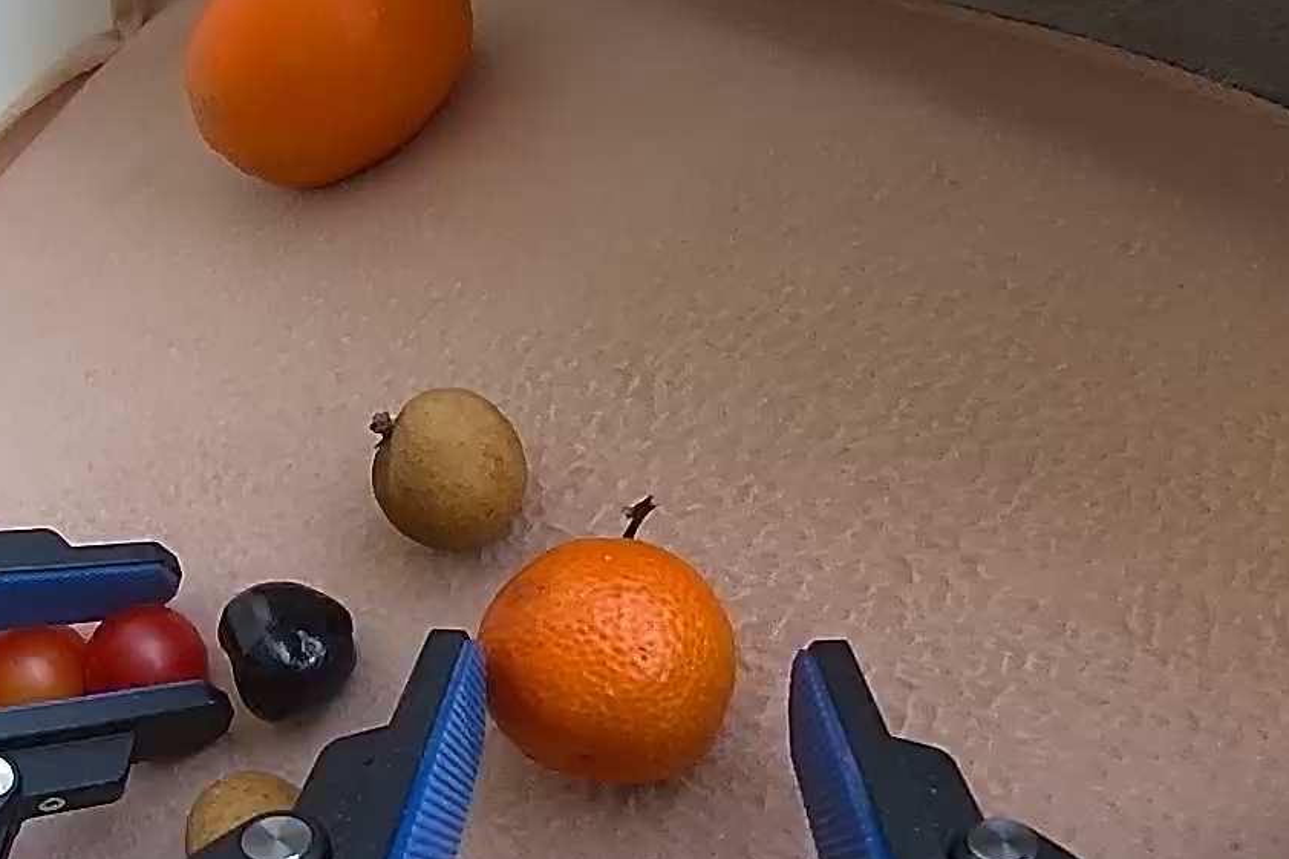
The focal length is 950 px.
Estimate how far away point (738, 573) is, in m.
0.151
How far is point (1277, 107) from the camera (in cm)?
14.9
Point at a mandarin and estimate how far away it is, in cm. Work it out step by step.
Pixel: (603, 659)
Edges: (549, 548), (671, 781)
Apparent size = √((671 - 549)² + (781 - 548)²) = 263 px
Physical size ≈ 3.6 cm
Depth = focal length × physical size / apparent size = 950 × 3.6 / 263 = 13.0 cm
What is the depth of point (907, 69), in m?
0.196
